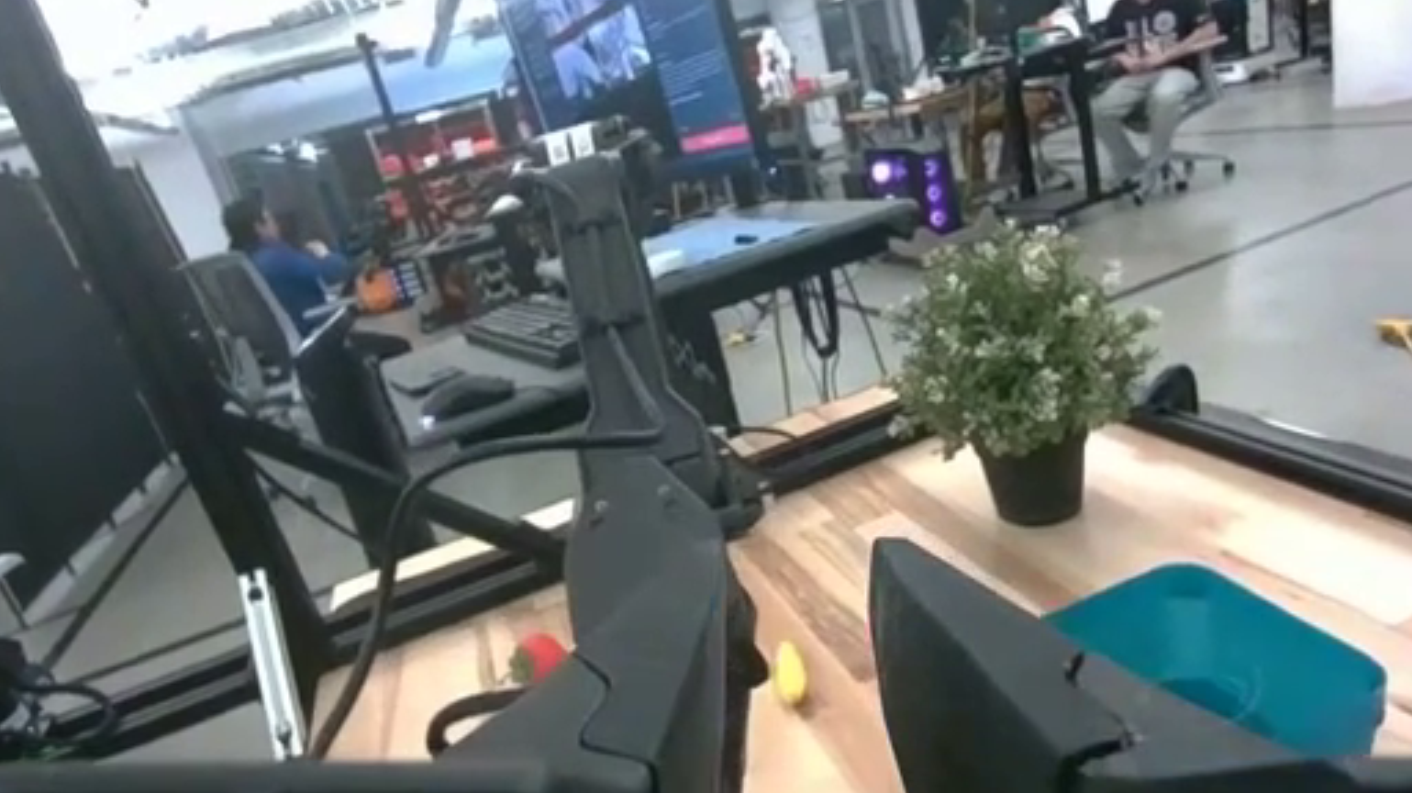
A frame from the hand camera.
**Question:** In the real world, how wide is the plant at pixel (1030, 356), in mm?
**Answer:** 160 mm

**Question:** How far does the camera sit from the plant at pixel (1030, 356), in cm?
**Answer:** 58.9 cm

